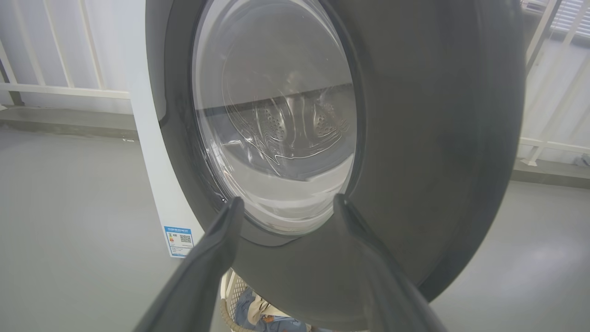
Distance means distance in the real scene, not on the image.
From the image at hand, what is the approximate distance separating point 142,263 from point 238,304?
0.310 m

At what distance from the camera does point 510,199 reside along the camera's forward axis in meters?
1.023

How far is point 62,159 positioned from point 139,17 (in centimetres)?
106.3

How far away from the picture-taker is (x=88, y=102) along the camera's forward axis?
1258 millimetres

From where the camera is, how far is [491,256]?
72.3 centimetres

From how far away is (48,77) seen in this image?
43.68 inches

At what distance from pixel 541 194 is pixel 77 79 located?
7.955 feet

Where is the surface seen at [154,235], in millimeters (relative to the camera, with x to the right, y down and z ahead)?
(-419, 225, 683)

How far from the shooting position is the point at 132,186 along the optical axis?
0.877 metres

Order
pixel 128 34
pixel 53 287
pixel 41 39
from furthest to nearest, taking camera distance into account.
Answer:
pixel 41 39
pixel 53 287
pixel 128 34

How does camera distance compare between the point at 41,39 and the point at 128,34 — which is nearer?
the point at 128,34

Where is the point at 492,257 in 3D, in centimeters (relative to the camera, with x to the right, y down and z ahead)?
(64.5, 31.4, 71.9)

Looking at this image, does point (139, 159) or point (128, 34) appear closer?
point (128, 34)

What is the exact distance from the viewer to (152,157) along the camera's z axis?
17.99 inches

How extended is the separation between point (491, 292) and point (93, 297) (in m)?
1.015

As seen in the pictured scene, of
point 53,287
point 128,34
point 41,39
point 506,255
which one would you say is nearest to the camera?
point 128,34

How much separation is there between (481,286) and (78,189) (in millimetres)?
1375

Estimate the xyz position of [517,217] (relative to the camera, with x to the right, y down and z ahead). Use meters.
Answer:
(0.931, 0.235, 0.915)

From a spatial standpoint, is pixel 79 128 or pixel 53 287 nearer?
pixel 53 287

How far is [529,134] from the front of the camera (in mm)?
1201

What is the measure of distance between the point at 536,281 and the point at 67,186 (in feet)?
5.328

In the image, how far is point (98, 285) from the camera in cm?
53.5

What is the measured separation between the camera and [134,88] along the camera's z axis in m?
0.395
